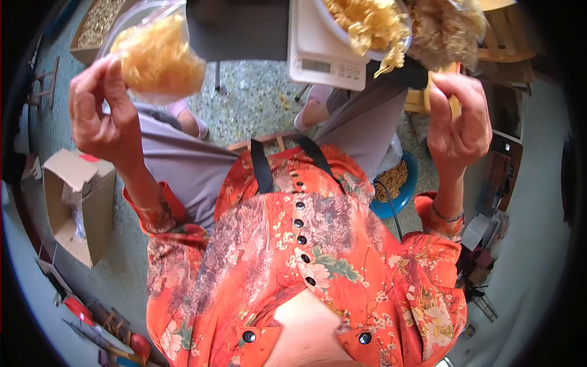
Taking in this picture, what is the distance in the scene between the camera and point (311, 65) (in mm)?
241

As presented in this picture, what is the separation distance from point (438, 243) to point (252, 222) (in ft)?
1.03

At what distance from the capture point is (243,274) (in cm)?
20.5

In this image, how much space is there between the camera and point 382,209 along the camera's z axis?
4.168 ft

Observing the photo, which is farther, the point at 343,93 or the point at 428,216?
the point at 343,93

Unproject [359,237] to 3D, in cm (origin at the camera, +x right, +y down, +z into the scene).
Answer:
(9.1, 7.7, 22.8)

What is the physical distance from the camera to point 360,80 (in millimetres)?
270

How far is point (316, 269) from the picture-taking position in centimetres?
18.8

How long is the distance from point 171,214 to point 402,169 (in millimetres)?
1207

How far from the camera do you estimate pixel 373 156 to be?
0.42 meters

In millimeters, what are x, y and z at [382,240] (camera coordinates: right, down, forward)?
(135, 89, 243)

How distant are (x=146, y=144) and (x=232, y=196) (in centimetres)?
19.4

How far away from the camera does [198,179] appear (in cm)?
31.4

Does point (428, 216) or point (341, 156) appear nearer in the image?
point (428, 216)

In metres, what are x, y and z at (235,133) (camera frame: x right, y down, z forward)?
(-0.231, -0.190, 0.743)

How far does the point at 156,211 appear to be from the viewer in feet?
0.71

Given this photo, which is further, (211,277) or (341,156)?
(341,156)

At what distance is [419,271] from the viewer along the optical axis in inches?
6.78

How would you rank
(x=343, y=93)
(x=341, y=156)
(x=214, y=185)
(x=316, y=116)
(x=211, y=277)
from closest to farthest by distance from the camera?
1. (x=211, y=277)
2. (x=214, y=185)
3. (x=341, y=156)
4. (x=343, y=93)
5. (x=316, y=116)

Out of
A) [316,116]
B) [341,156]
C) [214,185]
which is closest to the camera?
[214,185]

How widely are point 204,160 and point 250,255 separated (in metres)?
0.20

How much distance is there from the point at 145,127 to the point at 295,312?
14.29 inches

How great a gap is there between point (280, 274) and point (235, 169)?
0.23 metres
